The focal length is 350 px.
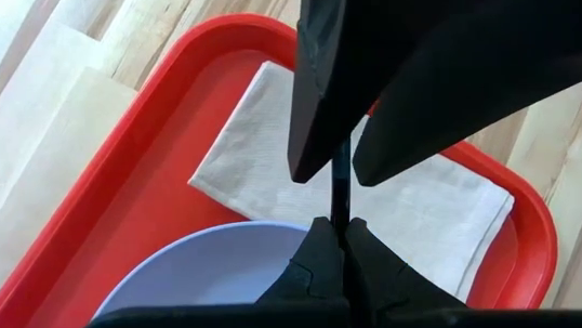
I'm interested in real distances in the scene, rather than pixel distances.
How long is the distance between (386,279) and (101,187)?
0.261 metres

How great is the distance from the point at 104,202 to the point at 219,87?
127mm

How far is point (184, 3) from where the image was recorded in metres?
0.304

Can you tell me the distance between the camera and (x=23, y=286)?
24.9 centimetres

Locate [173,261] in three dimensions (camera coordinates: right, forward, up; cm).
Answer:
(-8.2, 24.8, -6.9)

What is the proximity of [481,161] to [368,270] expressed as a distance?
26.1 cm

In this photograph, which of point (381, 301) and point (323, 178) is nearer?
point (381, 301)

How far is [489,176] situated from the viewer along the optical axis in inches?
11.43

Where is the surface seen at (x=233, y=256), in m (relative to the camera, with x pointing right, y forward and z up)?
(-0.044, 0.266, -0.070)

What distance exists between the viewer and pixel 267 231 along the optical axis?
0.258 m

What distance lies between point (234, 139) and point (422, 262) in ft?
0.604

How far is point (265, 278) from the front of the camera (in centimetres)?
27.6

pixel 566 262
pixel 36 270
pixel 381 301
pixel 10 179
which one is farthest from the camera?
pixel 566 262

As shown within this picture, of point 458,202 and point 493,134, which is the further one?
point 493,134

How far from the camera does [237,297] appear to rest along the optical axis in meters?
0.273

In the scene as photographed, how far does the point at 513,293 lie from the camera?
281 mm

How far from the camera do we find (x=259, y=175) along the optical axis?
0.284 meters

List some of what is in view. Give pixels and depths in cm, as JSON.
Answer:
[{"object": "handle", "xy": [341, 200], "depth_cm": 9.6}]
